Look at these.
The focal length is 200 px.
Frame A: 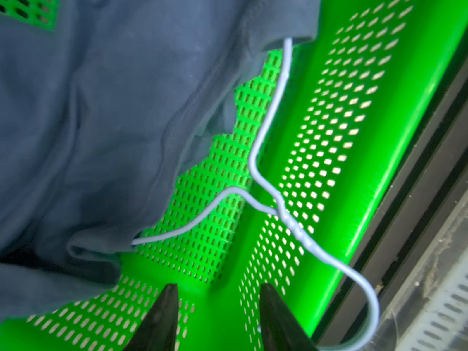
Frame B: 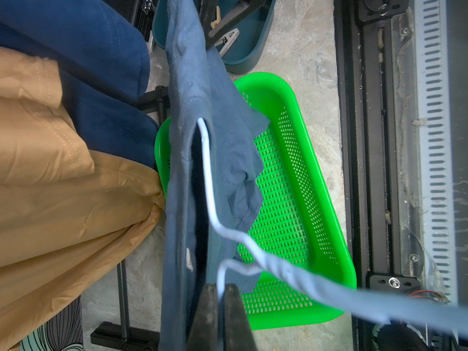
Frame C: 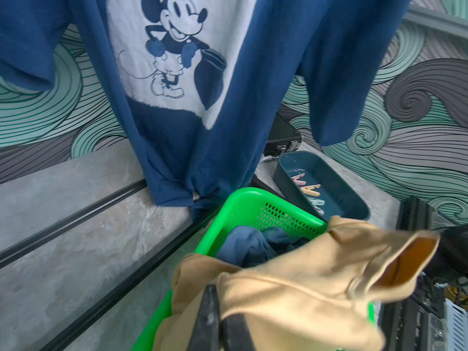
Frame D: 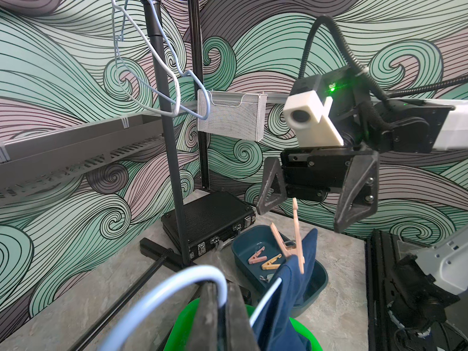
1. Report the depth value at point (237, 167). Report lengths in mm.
961 mm
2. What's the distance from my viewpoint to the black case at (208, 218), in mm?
710 mm
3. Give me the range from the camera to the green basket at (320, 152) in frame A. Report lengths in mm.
137 mm
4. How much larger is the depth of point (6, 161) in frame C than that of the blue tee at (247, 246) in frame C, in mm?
63 mm
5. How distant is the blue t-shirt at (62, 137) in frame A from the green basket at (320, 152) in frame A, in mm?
176 mm
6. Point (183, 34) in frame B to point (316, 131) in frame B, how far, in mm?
318 mm
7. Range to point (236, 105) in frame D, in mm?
742 mm
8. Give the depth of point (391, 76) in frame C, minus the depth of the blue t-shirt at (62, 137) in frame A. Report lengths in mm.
531 mm
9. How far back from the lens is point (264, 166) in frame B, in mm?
414 mm
